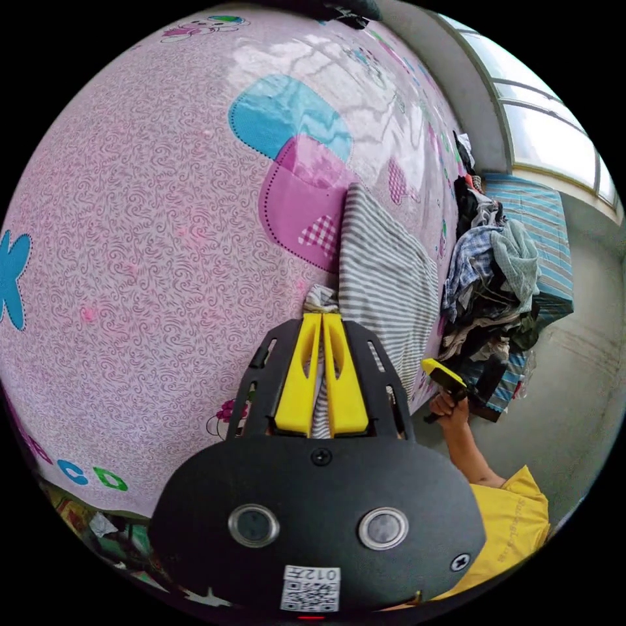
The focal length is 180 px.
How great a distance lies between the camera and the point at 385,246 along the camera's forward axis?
0.229m

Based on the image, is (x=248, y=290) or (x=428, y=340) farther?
(x=428, y=340)

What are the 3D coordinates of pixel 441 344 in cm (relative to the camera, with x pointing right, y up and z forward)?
(62.6, -13.1, 78.0)

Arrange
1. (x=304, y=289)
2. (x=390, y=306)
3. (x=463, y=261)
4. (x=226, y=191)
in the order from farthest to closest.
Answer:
1. (x=463, y=261)
2. (x=390, y=306)
3. (x=304, y=289)
4. (x=226, y=191)

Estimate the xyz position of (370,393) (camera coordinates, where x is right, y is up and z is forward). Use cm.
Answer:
(2.4, -3.2, 7.2)

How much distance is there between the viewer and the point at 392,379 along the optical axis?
0.257 ft

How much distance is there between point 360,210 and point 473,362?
1.504 metres

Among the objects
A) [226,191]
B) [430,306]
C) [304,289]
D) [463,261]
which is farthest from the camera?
[463,261]

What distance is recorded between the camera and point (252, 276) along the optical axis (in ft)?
0.493

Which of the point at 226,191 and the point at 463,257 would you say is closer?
the point at 226,191

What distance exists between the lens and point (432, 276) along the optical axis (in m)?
0.369

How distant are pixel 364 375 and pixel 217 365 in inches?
5.14

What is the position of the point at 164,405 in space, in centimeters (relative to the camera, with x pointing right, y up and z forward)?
(-13.2, -7.7, 11.9)

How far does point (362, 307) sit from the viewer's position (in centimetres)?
21.9

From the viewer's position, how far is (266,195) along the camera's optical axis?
13.5 centimetres

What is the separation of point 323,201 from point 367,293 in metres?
0.117

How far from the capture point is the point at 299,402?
70mm

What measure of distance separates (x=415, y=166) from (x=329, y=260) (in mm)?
331

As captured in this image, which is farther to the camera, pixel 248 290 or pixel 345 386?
pixel 248 290

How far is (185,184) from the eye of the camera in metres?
0.094

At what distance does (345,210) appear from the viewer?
184 millimetres

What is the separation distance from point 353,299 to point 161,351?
0.194 meters

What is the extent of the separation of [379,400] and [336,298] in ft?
0.504
